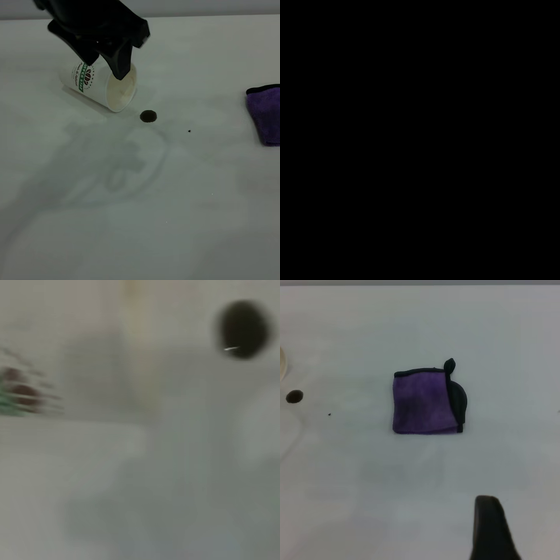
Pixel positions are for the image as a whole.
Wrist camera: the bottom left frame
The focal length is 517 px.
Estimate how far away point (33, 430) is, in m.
0.288
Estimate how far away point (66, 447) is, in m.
0.290
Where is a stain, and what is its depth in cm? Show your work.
Pixel: (244, 329)
Opposite edges: (228, 353), (259, 305)
Span in the image = √((259 - 228)² + (353 - 305)²) = 57 px
Actual span ≈ 3.0 cm
Depth = focal length × actual span / span in the image = 517 × 3.0 / 57 = 27.2 cm
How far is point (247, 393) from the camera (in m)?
0.290
